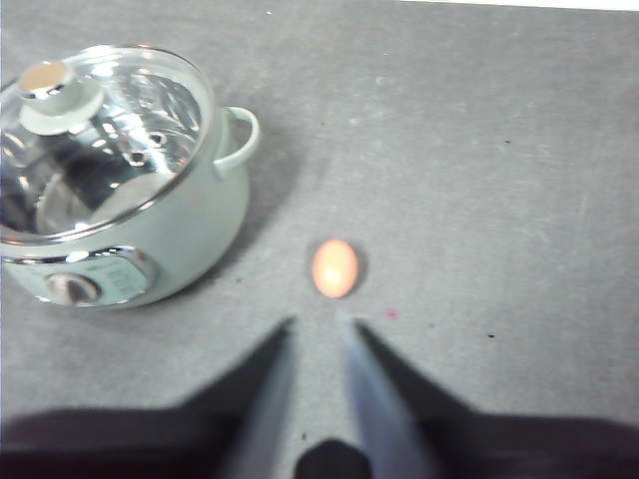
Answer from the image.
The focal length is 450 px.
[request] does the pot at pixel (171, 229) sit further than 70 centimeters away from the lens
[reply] No
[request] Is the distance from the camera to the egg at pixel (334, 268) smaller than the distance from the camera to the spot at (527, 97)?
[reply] Yes
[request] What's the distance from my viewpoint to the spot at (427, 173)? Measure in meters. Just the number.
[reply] 0.512
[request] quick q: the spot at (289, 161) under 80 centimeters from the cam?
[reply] Yes
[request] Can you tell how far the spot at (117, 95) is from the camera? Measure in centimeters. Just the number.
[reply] 46.0
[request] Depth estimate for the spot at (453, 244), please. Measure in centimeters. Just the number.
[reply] 45.8
